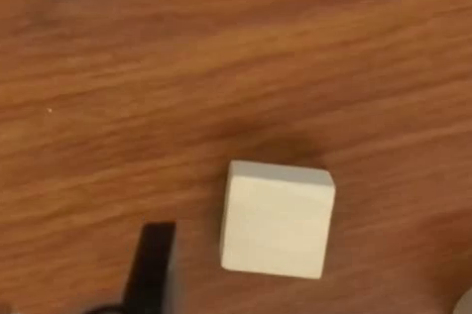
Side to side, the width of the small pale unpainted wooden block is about 3.0 centimeters.
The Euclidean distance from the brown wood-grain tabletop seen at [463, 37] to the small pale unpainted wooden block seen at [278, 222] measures 7.5 centimeters.
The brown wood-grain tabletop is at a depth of 20.9 centimeters.
